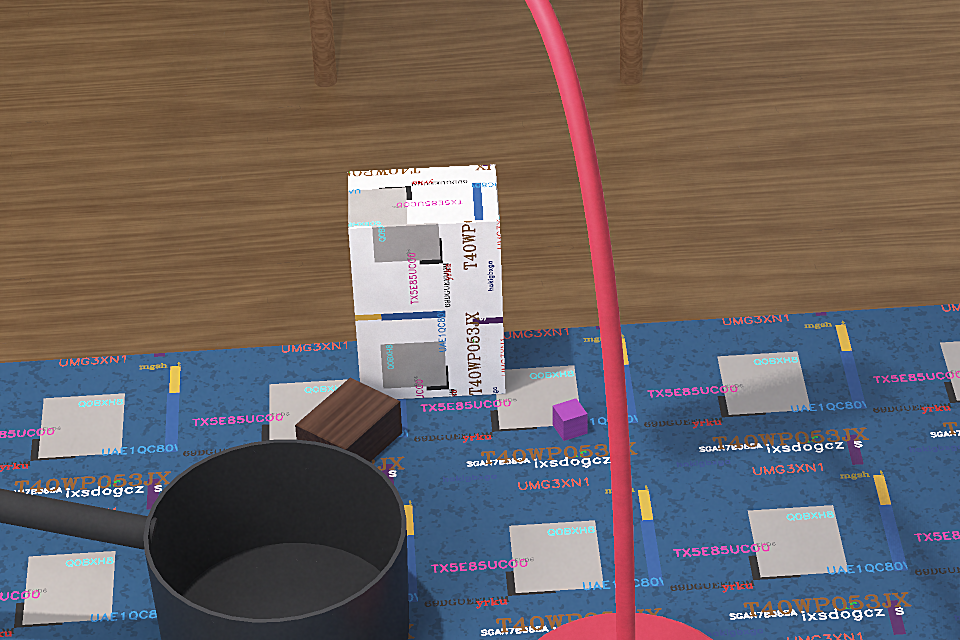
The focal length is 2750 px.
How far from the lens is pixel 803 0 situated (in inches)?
139.04

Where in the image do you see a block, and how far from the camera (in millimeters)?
[354, 420], 1946 millimeters

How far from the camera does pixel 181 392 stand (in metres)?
2.025

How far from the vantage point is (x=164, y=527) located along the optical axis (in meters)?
1.811

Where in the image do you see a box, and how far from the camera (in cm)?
(427,280), 194.1 cm

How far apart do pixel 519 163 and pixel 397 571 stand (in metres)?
1.562

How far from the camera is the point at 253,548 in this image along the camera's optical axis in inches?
74.40

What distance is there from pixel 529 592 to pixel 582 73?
164.3cm

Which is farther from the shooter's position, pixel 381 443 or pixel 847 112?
pixel 847 112

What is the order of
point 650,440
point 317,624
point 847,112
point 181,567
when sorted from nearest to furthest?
point 317,624
point 181,567
point 650,440
point 847,112

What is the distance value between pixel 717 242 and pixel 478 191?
1.243 m

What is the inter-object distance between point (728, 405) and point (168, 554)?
1.422 feet

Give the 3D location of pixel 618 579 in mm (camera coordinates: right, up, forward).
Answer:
(85, -159, 1687)

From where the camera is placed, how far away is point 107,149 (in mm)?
3325

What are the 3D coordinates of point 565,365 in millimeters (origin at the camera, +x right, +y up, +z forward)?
(63, -34, 2035)

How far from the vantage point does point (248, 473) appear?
184.9cm

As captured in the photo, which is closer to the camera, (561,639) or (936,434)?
(561,639)

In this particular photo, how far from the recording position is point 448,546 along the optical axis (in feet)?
6.205

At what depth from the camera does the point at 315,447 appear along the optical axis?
6.023 ft
